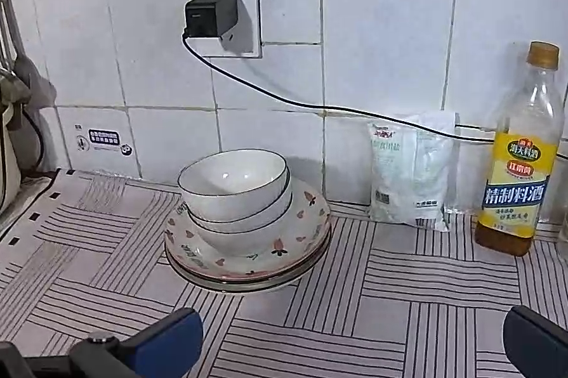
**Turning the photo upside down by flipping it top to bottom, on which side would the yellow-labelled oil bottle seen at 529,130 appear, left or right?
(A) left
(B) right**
B

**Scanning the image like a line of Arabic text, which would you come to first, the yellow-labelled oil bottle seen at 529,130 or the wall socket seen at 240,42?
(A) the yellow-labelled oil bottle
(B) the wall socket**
A

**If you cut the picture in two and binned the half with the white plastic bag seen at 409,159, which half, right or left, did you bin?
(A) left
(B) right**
B

